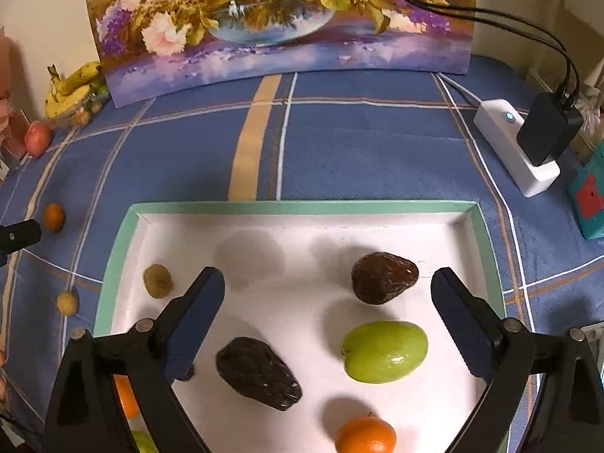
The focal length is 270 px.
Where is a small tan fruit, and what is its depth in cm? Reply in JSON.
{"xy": [157, 280], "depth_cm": 16.2}
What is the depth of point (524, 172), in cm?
20.5
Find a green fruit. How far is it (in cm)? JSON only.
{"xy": [384, 351], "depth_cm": 12.0}
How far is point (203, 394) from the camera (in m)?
0.13
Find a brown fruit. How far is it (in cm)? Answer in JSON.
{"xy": [383, 278], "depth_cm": 15.1}
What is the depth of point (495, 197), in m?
0.21
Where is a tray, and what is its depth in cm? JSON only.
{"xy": [301, 207], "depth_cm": 18.8}
